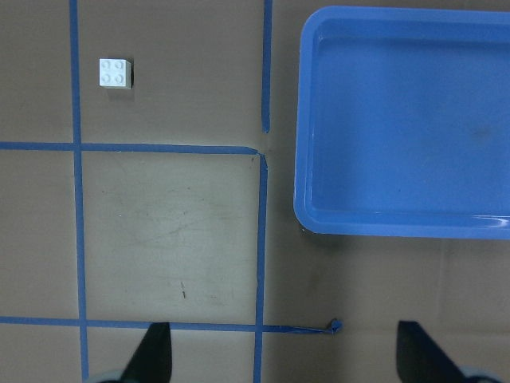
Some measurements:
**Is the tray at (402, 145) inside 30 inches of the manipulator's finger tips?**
Yes

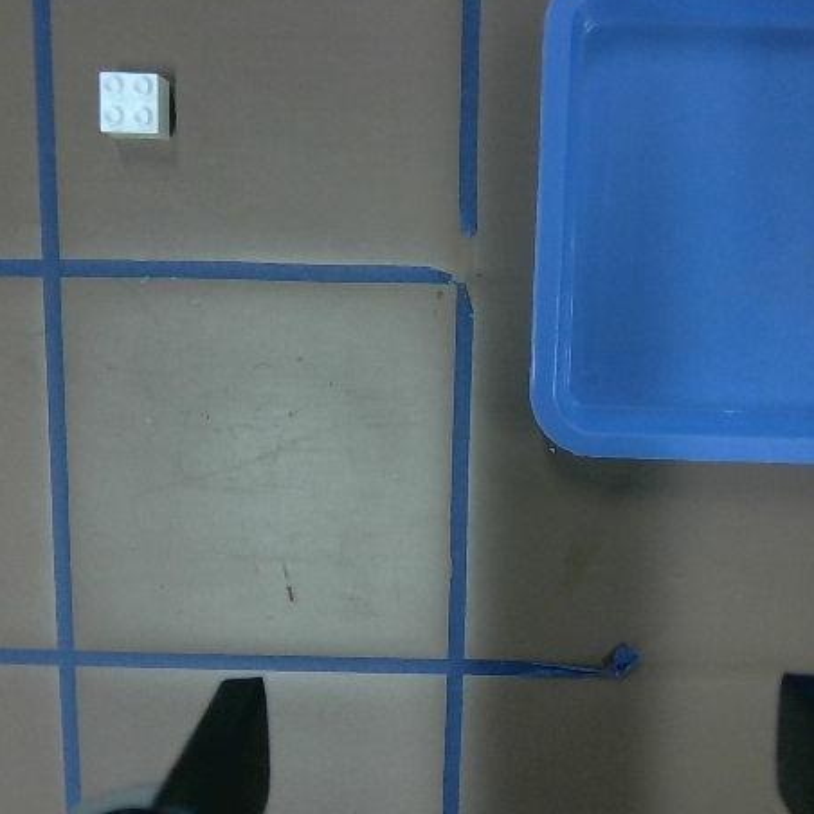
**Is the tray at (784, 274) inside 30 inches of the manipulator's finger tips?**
Yes

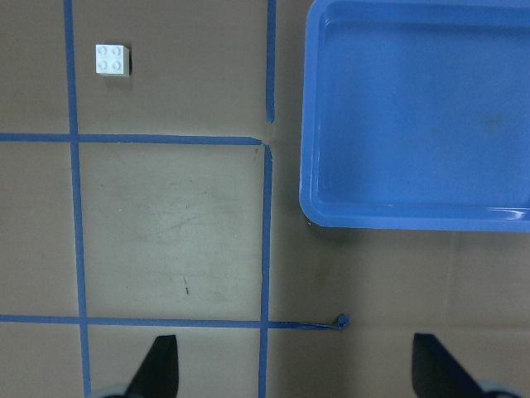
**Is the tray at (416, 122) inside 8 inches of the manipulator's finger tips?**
No

